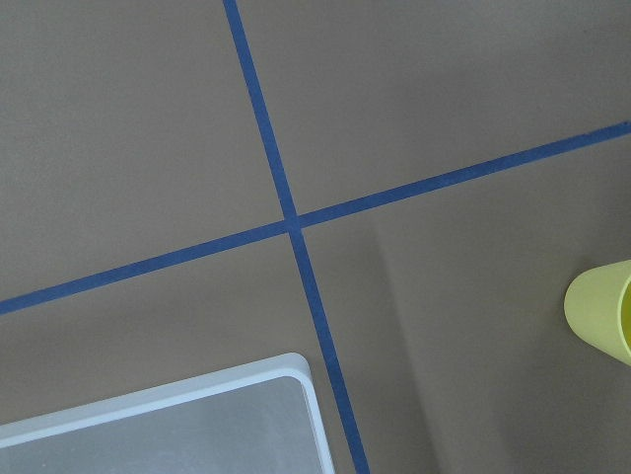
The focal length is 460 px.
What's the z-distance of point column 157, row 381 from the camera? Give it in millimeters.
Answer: Estimated at 343 mm.
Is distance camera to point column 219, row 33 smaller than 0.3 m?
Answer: no
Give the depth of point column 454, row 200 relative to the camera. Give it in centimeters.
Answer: About 34.5 cm from the camera.
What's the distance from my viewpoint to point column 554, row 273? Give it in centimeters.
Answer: Somewhere near 34.1 cm.
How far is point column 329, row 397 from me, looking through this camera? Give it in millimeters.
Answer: Estimated at 339 mm.
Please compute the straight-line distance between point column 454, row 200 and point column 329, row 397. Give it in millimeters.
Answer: I get 173 mm.
